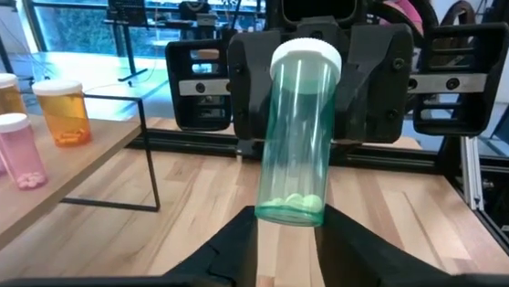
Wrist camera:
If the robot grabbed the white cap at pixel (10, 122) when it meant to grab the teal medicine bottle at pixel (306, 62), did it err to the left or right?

Left

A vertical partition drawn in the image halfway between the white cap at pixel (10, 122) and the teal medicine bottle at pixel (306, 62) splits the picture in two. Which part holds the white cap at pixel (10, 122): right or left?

Left

